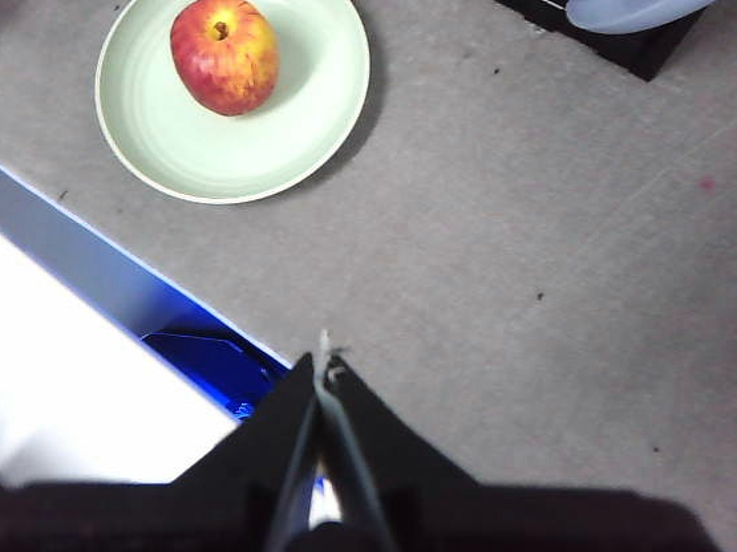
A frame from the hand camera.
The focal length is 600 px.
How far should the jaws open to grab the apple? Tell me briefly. About 6.7 centimetres across.
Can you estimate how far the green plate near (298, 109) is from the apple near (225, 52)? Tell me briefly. 7.4 centimetres or so.
